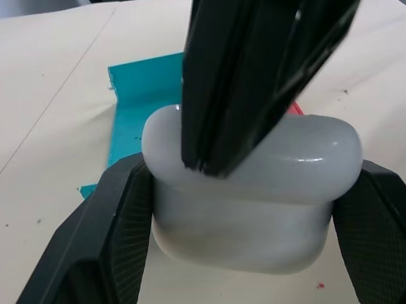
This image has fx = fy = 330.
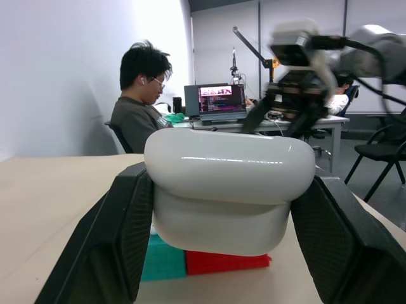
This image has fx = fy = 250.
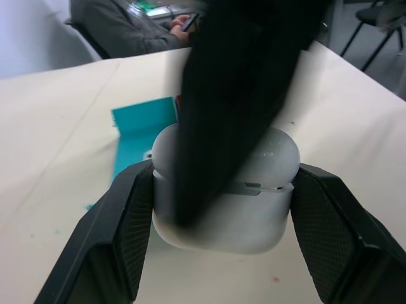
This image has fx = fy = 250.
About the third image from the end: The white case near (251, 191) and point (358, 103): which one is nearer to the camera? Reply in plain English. The white case near (251, 191), I think.
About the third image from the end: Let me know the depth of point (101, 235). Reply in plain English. Approximately 61 mm.
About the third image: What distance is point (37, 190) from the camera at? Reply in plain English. I'd say 283 mm.
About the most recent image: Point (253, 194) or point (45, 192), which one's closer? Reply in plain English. Pretty sure it's point (253, 194).
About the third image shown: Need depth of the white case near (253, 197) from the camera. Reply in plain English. 81 mm, roughly.
